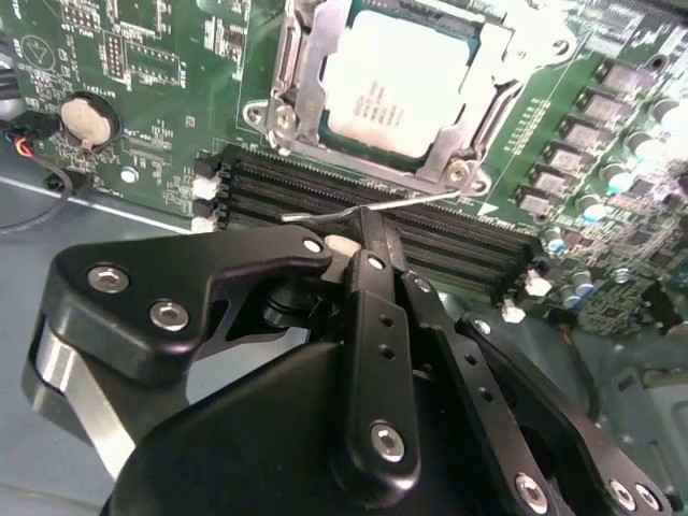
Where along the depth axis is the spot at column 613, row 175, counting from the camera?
Approximately 15.7 centimetres
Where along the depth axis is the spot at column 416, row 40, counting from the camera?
Approximately 13.5 centimetres
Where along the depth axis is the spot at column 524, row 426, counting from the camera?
Approximately 9.9 centimetres
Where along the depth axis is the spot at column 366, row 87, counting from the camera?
Approximately 14.7 centimetres
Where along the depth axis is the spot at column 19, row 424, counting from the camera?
Approximately 12.6 centimetres
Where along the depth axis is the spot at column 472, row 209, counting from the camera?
Approximately 18.4 centimetres
